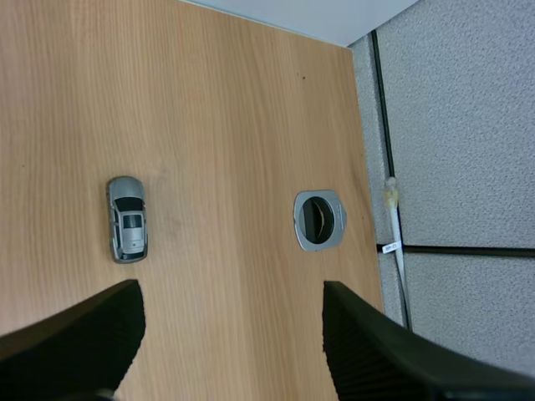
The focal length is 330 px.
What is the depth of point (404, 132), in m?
0.391
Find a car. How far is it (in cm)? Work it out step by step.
Position in the image: (129, 241)
Endpoints: (124, 176), (130, 263)
Span in pixels = sqrt((130 - 124)^2 + (263 - 176)^2) = 87 px
Physical span ≈ 6.8 cm
Distance = focal length * physical span / span in pixels = 330 * 6.8 / 87 = 25.8 cm
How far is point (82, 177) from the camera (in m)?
0.248
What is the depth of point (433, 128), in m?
0.362
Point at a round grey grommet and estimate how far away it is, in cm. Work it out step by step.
Position in the image: (320, 217)
Endpoints: (318, 190), (322, 248)
Span in pixels = sqrt((322 - 318)^2 + (248 - 190)^2) = 58 px
Physical span ≈ 6.8 cm
Distance = focal length * physical span / span in pixels = 330 * 6.8 / 58 = 38.7 cm
